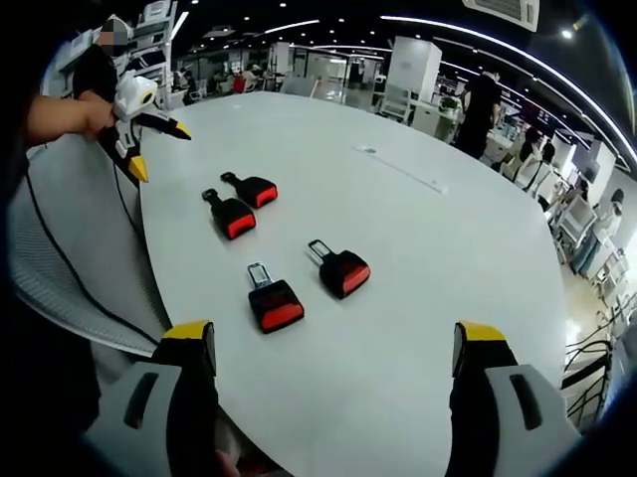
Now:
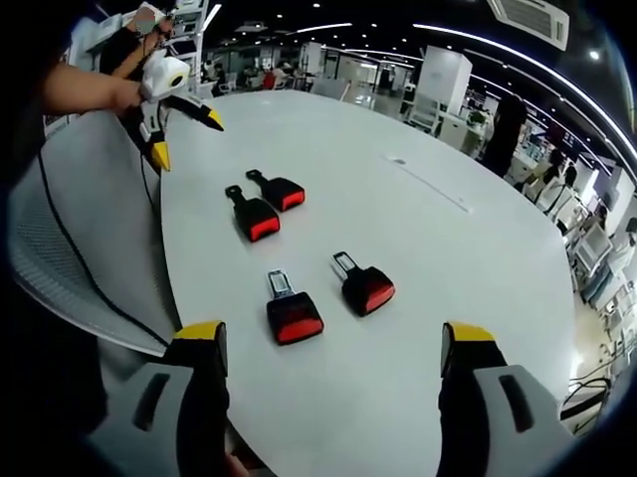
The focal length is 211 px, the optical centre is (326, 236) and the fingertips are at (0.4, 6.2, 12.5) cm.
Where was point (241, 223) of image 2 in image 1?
[219, 223]
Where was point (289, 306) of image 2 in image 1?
[269, 294]
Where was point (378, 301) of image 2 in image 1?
[355, 282]
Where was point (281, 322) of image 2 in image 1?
[263, 310]
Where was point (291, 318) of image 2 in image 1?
[272, 305]
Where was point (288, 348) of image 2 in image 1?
[272, 335]
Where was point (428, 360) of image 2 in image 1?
[412, 337]
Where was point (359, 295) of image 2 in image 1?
[336, 278]
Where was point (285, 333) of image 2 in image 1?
[268, 320]
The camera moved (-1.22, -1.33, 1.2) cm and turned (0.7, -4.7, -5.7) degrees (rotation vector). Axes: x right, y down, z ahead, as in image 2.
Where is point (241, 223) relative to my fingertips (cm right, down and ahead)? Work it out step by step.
In image 1: (219, 223)
Lens distortion: small
With the camera's turn undone = (219, 223) rotated by (-0.7, 4.7, 5.7) degrees = (242, 217)
Parallax in y = 217 − 223 = -6 px, too small to triangulate
Depth ≈ 30.5 cm
Right of the camera ≈ -13.0 cm
Down from the camera ≈ -2.1 cm
Offset = (right, down, depth) − fingertips = (-13.0, -2.1, 30.5) − (0.4, 6.2, 12.5) = (-13.4, -8.3, 18.0) cm
Between the fingers? no
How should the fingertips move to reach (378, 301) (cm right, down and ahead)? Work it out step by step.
In image 1: (355, 282)
Lens distortion: too large to triangulate
Depth ≈ 23.8 cm
Right of the camera ≈ 6.3 cm
Down from the camera ≈ 7.8 cm
Offset = (right, down, depth) − fingertips = (6.3, 7.8, 23.8) − (0.4, 6.2, 12.5) = (5.9, 1.6, 11.3) cm
Between the fingers? no
